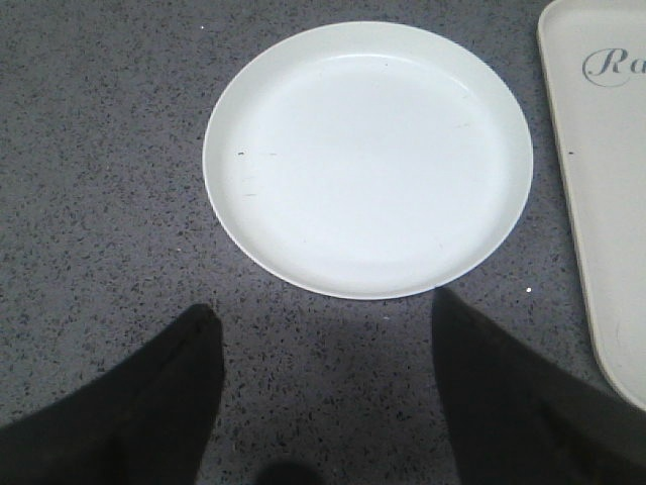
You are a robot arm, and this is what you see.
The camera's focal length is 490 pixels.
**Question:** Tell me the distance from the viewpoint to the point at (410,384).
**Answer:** It's roughly 24.1cm from the lens.

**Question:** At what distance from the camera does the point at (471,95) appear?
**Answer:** The depth is 30.5cm.

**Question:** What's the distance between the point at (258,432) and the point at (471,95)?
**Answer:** Estimated: 22.5cm.

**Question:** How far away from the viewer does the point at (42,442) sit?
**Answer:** Around 6.5cm.

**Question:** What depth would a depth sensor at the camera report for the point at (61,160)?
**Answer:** 31.1cm or so.

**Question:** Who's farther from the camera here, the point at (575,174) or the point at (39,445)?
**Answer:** The point at (575,174), it's more distant.

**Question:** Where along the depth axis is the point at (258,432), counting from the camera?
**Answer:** Depth: 23.5cm.

